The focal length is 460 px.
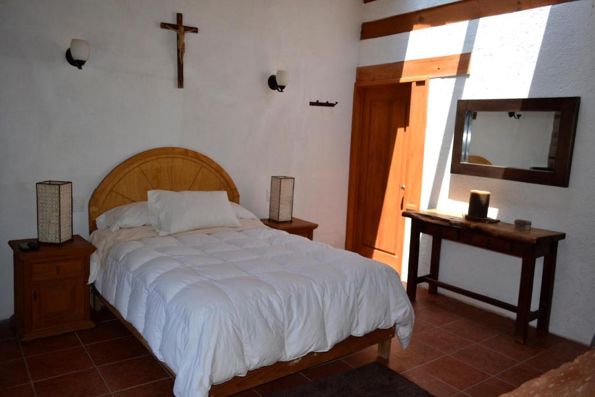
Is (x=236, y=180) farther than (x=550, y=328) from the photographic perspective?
Yes

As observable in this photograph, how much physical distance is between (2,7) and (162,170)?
159 centimetres

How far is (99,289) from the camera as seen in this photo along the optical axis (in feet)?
10.7

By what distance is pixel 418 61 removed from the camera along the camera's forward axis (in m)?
4.54

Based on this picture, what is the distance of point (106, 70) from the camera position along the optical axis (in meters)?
3.63

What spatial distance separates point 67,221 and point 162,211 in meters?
0.67

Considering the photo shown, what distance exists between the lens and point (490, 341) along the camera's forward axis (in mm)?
3449

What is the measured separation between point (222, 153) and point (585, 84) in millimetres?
3007

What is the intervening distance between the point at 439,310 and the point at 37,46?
3.81 metres

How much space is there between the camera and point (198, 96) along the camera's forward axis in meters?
4.12

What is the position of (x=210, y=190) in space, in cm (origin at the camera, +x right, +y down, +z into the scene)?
(-80, -7, 422)

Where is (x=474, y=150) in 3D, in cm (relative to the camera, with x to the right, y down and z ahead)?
(155, -42, 405)

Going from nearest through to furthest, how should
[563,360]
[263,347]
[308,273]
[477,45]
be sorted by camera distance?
[263,347] → [308,273] → [563,360] → [477,45]

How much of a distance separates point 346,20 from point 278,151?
165cm

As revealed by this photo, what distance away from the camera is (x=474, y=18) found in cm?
405

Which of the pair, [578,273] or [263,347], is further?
[578,273]

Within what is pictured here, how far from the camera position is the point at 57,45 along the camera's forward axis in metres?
3.39

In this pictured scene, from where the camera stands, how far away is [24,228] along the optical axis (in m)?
3.42

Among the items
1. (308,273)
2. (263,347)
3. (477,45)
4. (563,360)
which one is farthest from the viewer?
(477,45)

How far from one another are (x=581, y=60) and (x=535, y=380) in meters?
3.42

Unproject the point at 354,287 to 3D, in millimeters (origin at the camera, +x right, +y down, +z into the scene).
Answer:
(339, 526, 2730)

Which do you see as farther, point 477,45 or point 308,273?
point 477,45

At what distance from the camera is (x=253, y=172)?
15.0 ft
